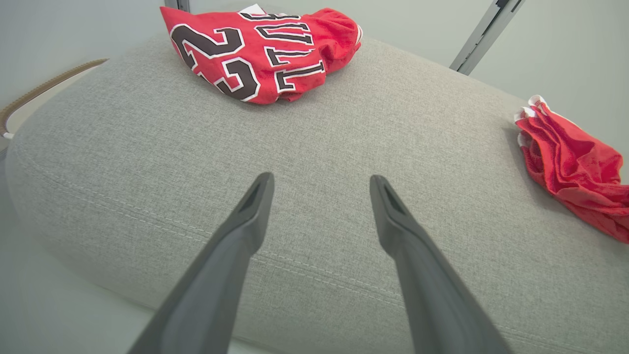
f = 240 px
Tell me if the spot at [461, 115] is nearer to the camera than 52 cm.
yes
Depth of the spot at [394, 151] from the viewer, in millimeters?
259 mm
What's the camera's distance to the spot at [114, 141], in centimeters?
20.2 cm
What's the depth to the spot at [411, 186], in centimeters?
23.8 cm
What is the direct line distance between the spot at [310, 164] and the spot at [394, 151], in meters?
0.097 m
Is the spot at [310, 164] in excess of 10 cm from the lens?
yes
